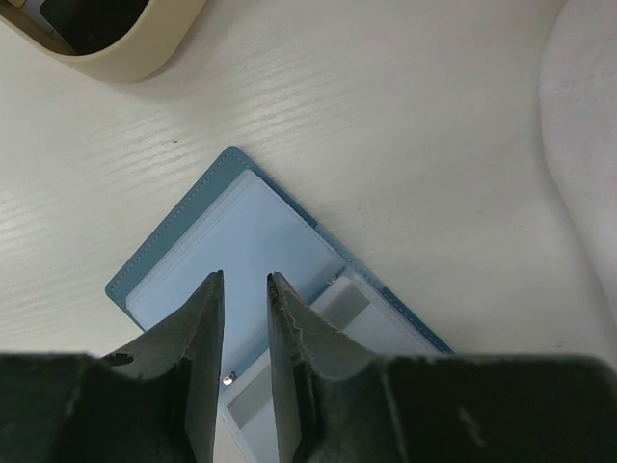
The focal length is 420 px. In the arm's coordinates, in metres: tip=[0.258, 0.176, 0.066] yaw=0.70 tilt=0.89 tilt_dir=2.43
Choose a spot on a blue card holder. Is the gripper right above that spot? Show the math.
Blue card holder: pixel (237, 229)
Going straight down, the gripper lands at: (269, 265)
Gap right in the picture ≈ -0.014 m
Gap up in the picture ≈ 0.019 m
Picture right, in the arm's axes = (cos(yaw), sin(yaw)) = (cos(0.70), sin(0.70)) = (0.765, 0.644)
Picture up, in the arm's axes = (-sin(yaw), cos(yaw)) = (-0.644, 0.765)
Move = gap right · picture right + gap up · picture up = -0.014 · (0.765, 0.644) + 0.019 · (-0.644, 0.765) = (-0.023, 0.006) m
Target = tip + move = (0.258, 0.176) + (-0.023, 0.006) = (0.235, 0.182) m
Length of the move = √((-0.023)² + 0.006²) = 0.024 m
Lined up (within 0.02 m)? 0.024 ≥ 0.02, so no
